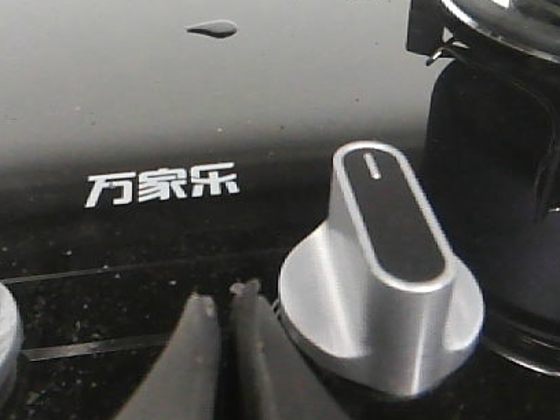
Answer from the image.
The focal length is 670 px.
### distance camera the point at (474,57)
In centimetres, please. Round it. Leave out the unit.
27

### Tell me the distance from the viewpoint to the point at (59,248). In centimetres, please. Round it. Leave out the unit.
18

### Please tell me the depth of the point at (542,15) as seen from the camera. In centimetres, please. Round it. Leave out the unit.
28

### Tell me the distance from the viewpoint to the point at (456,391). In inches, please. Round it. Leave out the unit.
6

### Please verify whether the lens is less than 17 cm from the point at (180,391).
Yes.

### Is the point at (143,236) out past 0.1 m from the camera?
Yes.

